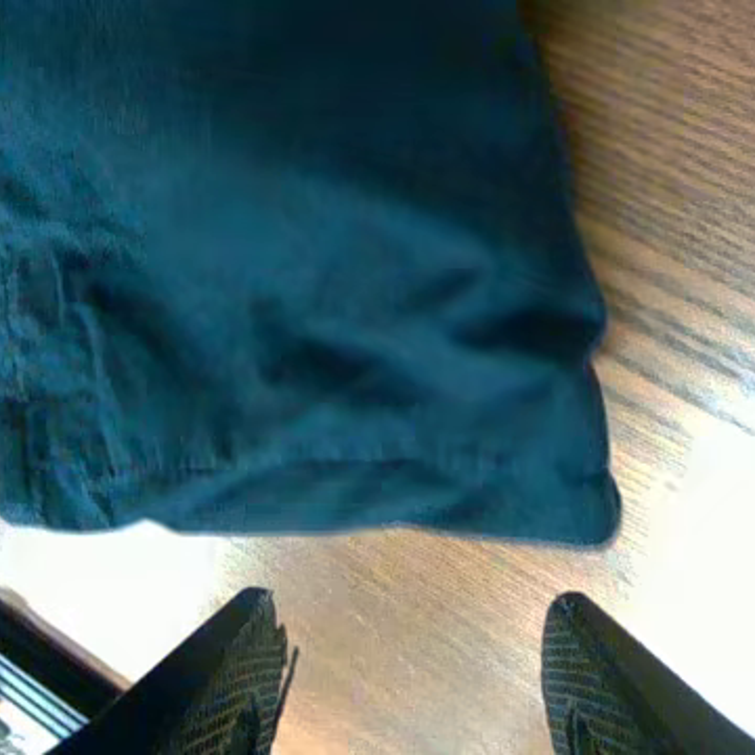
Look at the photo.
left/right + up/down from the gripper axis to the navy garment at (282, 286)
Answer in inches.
Left by 1.2in / up by 0.9in.
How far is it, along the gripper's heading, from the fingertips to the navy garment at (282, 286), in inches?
3.4in.
